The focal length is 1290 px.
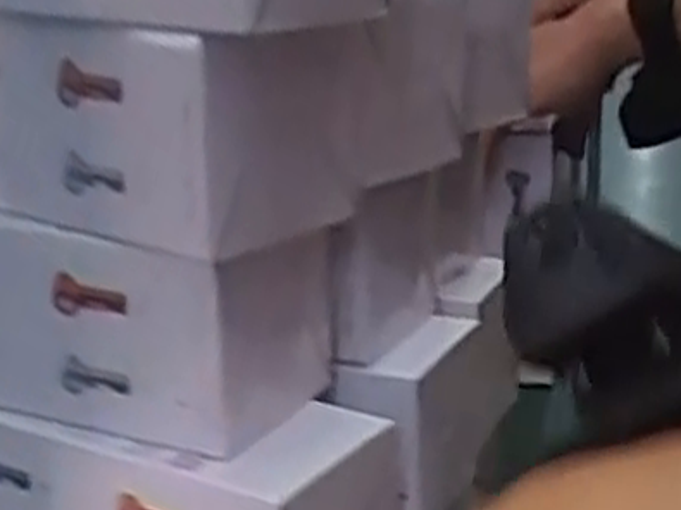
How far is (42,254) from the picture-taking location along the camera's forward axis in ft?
1.431

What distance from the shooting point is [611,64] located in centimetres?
70.9

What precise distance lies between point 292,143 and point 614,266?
186 mm

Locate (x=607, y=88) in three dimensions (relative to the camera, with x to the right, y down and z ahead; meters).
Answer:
(0.158, -0.098, 0.759)

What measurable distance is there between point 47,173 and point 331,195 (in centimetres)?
9.4

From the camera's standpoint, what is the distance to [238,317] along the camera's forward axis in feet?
1.381

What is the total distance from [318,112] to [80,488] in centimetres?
15.5

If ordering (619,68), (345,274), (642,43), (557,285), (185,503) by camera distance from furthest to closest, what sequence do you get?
1. (619,68)
2. (642,43)
3. (345,274)
4. (185,503)
5. (557,285)

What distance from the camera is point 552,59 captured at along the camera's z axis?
0.737 metres

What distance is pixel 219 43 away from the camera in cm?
36.3

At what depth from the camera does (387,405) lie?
1.543 feet

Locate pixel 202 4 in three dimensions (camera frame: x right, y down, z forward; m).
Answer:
(-0.038, -0.070, 0.361)

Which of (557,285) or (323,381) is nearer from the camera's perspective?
(557,285)

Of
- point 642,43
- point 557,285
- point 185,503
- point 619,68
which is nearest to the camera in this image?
point 557,285

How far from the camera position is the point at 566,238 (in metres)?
0.230

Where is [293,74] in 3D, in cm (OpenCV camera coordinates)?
(-1.4, -5.3, 37.8)

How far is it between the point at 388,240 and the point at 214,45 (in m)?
0.149

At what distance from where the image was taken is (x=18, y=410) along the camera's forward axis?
45.9cm

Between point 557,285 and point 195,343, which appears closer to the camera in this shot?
point 557,285

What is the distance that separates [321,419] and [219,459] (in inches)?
1.83

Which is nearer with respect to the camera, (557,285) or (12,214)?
(557,285)

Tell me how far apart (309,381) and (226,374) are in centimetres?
5.2

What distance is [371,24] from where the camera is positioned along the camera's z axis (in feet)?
1.319
